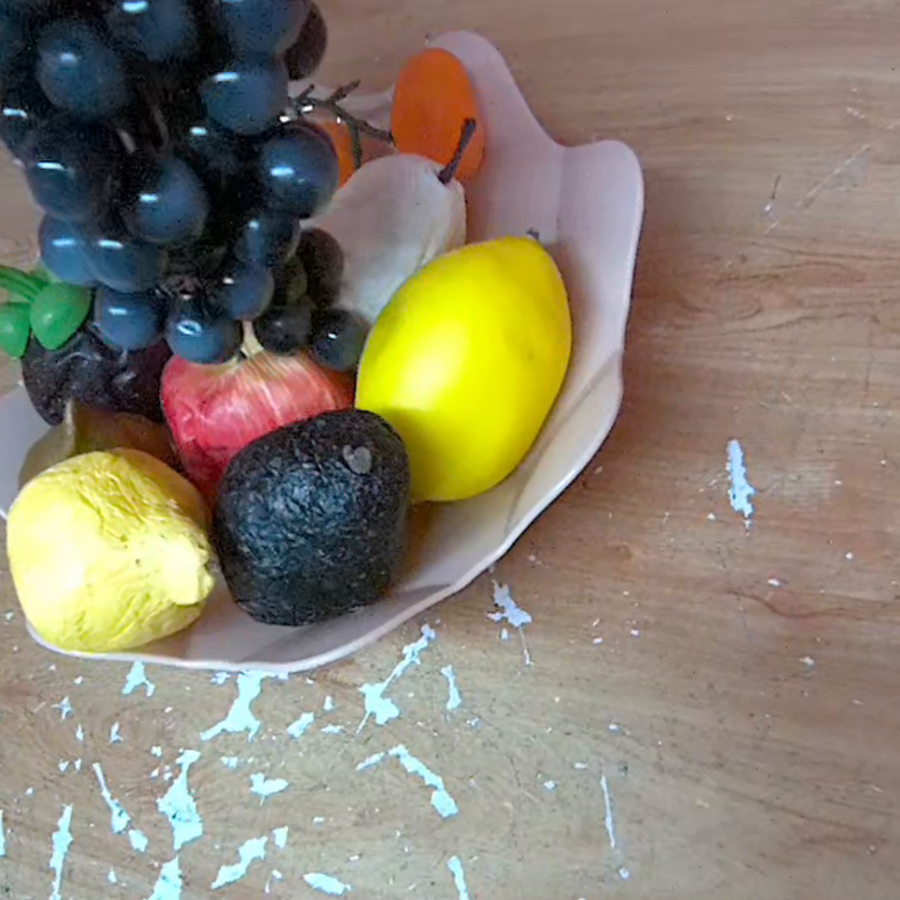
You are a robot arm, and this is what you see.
If I tell a helper to swap the dark avocado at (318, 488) with the lemon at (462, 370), in which direction would they carry the lemon across the image, left or right?
1: right 2: left
Answer:
2
If you reflected this image in a mirror held along its bottom edge, would the reflection show the lemon to the left or right of the dark avocado?
1: left 2: right
Answer:
2
